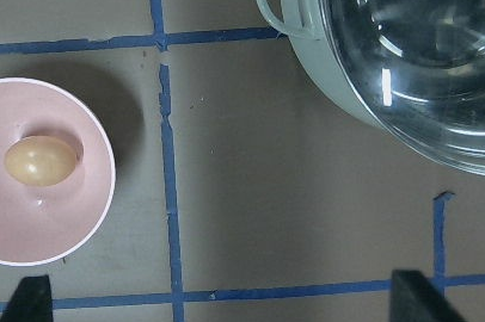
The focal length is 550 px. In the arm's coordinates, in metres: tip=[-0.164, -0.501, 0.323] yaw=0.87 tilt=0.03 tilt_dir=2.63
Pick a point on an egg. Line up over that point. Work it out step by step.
Egg: at (40, 160)
Going straight down, the gripper lands at: (193, 125)
Offset right in the picture: about -0.127 m
Offset up in the picture: about -0.020 m
Picture right, in the arm's axes = (cos(yaw), sin(yaw)) = (cos(0.87), sin(0.87)) = (0.645, 0.764)
Picture up, in the arm's axes = (-sin(yaw), cos(yaw)) = (-0.764, 0.645)
Move = offset right * picture right + offset up * picture up = -0.127 * (0.645, 0.764) + (-0.020) * (-0.764, 0.645) = (-0.067, -0.110) m
Goal = tip + move = (-0.164, -0.501) + (-0.067, -0.110) = (-0.231, -0.611) m
Distance to move = sqrt((-0.067)^2 + (-0.110)^2) = 0.129 m
Lined up to begin with (within 0.02 m)? 0.129 >= 0.02, so no
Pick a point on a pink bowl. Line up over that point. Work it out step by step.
Pink bowl: at (10, 222)
Going straight down, the gripper lands at: (193, 125)
Offset right in the picture: about -0.158 m
Offset up in the picture: about -0.076 m
Picture right, in the arm's axes = (cos(yaw), sin(yaw)) = (cos(0.87), sin(0.87)) = (0.645, 0.764)
Picture up, in the arm's axes = (-sin(yaw), cos(yaw)) = (-0.764, 0.645)
Move = offset right * picture right + offset up * picture up = -0.158 * (0.645, 0.764) + (-0.076) * (-0.764, 0.645) = (-0.044, -0.170) m
Goal = tip + move = (-0.164, -0.501) + (-0.044, -0.170) = (-0.208, -0.671) m
Distance to move = sqrt((-0.044)^2 + (-0.170)^2) = 0.176 m
Lined up to begin with (within 0.02 m)? 0.176 >= 0.02, so no
